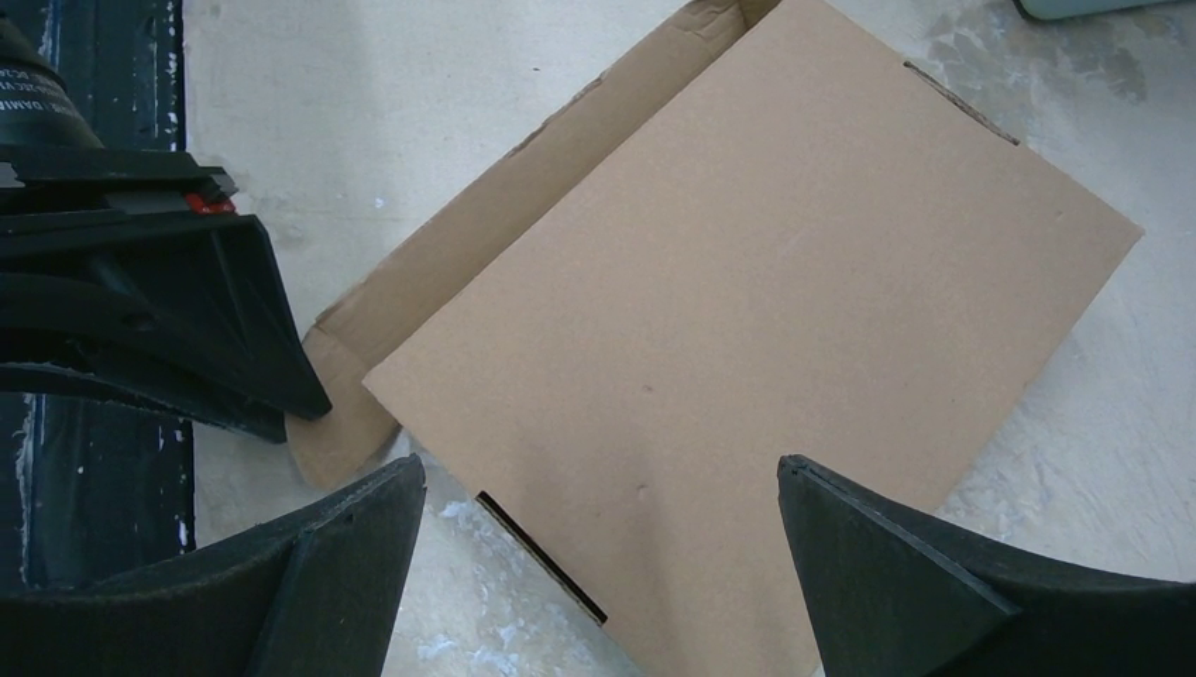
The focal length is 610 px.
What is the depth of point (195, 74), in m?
0.34
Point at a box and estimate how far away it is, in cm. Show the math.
Pixel: (770, 267)
Endpoints: (483, 176), (932, 508)
Size in pixels = sqrt((932 - 483)^2 + (508 - 176)^2) = 558 px
Physical size ≈ 21.9 cm
Distance from the camera = focal length * physical size / size in pixels = 610 * 21.9 / 558 = 23.9 cm
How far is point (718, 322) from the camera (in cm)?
23.0
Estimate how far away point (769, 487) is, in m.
0.21
